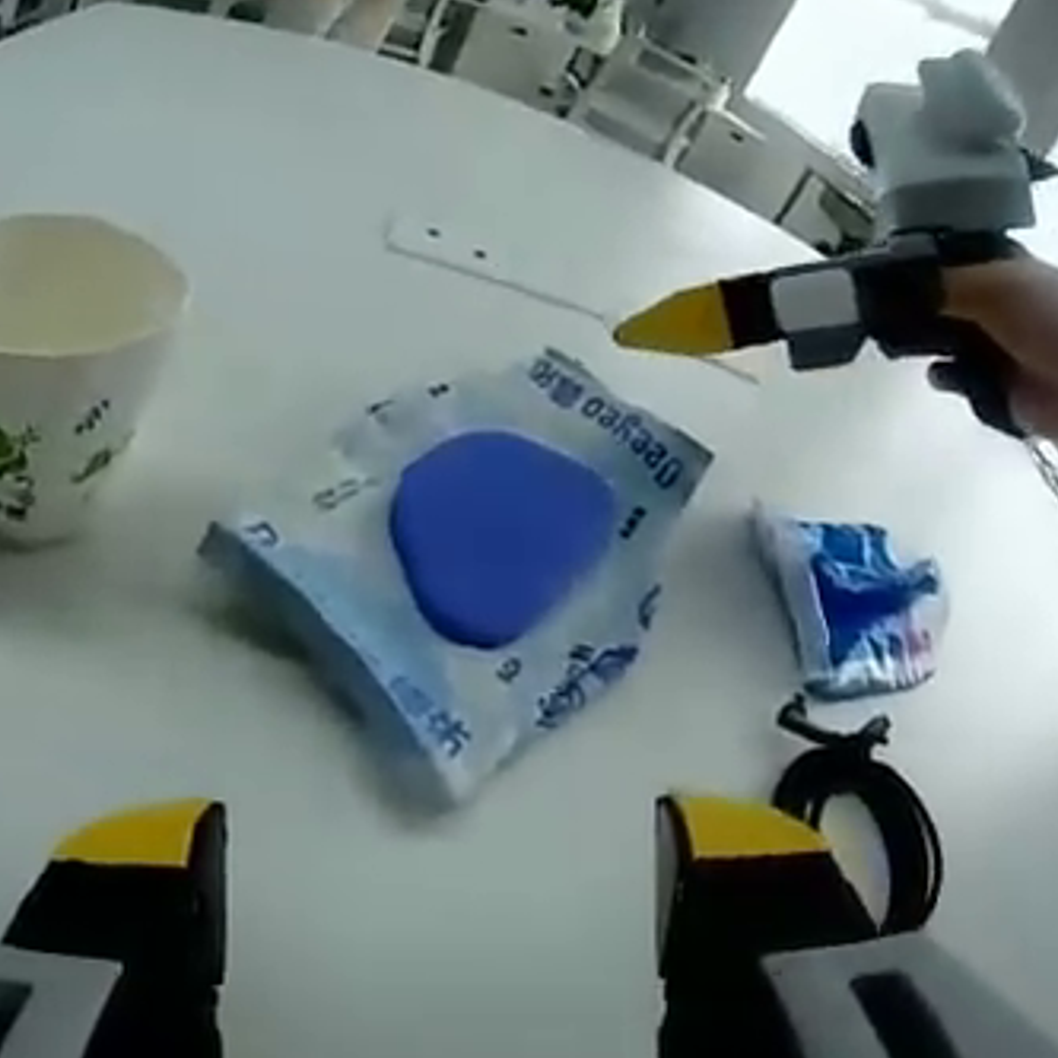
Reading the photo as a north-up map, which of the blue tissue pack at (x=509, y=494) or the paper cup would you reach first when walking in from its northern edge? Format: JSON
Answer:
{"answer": "the paper cup"}
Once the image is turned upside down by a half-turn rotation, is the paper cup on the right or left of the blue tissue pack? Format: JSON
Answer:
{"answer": "right"}
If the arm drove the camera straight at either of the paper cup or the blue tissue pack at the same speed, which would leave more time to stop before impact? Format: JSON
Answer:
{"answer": "the blue tissue pack"}
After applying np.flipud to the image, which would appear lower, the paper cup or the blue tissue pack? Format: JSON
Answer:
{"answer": "the paper cup"}
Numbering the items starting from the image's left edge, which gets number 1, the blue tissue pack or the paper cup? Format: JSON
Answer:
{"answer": "the paper cup"}
